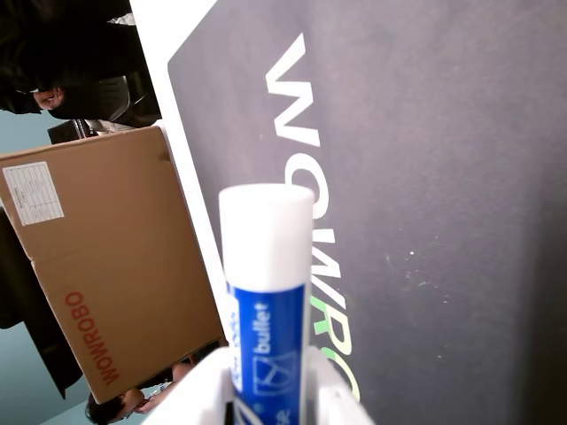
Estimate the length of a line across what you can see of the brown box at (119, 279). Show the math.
Physical size ≈ 39.6 cm
Opposite edges: (74, 142), (152, 376)
Size in the image = sqrt((152 - 74)^2 + (376 - 142)^2) = 247 px
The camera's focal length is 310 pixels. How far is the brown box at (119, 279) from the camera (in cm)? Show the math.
Distance from the camera = focal length * physical size / size in the image = 310 * 39.6 / 247 = 49.7 cm
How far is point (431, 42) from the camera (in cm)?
9.6
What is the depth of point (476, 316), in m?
0.112
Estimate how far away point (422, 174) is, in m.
0.113
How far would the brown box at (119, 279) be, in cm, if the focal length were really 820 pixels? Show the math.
Distance from the camera = focal length * physical size / size in the image = 820 * 39.6 / 247 = 131.5 cm
